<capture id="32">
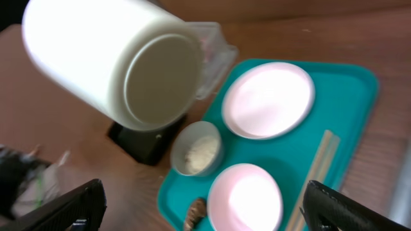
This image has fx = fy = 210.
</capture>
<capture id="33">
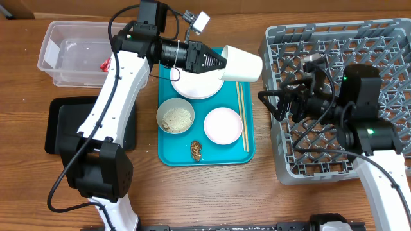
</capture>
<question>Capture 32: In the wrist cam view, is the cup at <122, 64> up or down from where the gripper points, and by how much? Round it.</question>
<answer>up 5 cm</answer>
